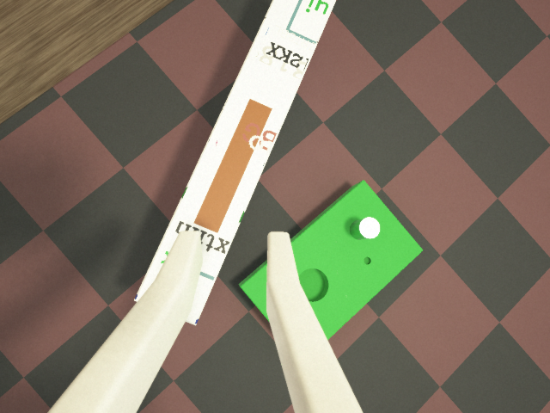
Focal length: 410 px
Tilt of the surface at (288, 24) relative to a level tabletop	0°
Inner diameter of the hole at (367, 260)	4 millimetres
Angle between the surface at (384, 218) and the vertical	90°
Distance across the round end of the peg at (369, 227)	11 millimetres
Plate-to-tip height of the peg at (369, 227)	17 millimetres
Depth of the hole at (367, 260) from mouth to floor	3 millimetres
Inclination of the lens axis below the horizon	80°
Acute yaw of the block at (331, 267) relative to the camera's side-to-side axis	40°
